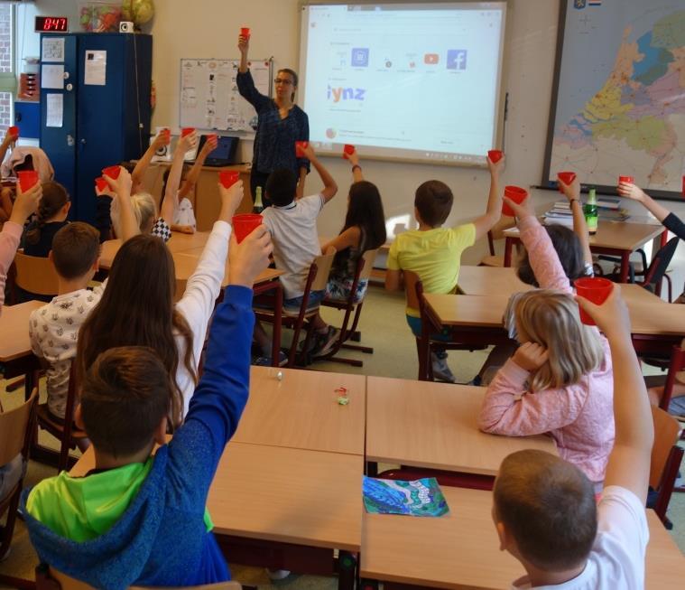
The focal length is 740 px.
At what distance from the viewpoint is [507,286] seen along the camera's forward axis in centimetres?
377

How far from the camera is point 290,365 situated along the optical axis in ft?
13.8

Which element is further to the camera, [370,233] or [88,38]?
[88,38]

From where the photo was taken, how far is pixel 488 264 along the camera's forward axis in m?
5.28

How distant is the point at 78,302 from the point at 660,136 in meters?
4.78

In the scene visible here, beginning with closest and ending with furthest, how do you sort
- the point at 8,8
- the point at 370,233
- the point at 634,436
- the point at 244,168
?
the point at 634,436 < the point at 370,233 < the point at 244,168 < the point at 8,8

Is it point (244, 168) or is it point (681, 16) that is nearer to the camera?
point (681, 16)

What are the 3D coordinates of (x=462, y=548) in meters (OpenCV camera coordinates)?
(0.26, 0.54, 1.59)

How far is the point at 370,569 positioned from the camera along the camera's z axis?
150 centimetres

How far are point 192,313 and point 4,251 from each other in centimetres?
88

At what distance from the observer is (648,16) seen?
557 centimetres

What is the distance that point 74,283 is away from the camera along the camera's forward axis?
2598 millimetres

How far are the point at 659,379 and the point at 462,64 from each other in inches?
143

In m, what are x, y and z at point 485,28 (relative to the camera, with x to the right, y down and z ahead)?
(1.16, -2.15, 5.97)

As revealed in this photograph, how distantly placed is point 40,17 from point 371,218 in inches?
191

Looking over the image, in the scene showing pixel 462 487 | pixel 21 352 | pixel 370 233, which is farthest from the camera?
pixel 370 233

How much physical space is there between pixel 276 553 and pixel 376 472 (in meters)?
0.70

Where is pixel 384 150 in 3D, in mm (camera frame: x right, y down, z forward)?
(370, -1261, 6457)

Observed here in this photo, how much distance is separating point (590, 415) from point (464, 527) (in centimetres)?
60

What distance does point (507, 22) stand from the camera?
589 cm

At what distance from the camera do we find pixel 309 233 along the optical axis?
14.0 feet

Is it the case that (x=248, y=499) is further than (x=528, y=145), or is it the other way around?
(x=528, y=145)

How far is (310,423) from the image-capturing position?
2.08 m
